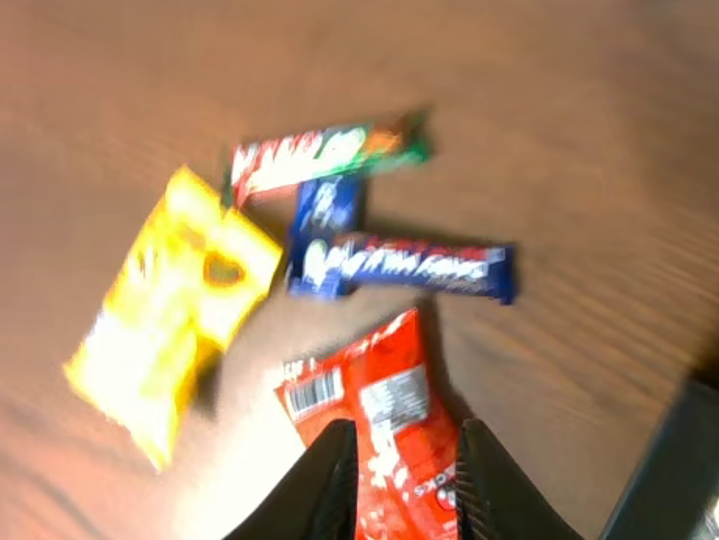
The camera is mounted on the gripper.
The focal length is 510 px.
What depth does the camera see the surface at <287, 512> at?
Somewhere near 6.2 centimeters.
depth check: the surface at <206, 350> beyond the surface at <31, 181>?
No.
Of the surface at <312, 209> and the surface at <158, 169>, which has the smaller depth?
Closer: the surface at <312, 209>
Tell me how far into the scene the surface at <99, 117> sits, measured from the camera.
Maybe 40.0 centimeters.
what is distance of the surface at <219, 454> to the camera
It's about 37.2 centimeters away.
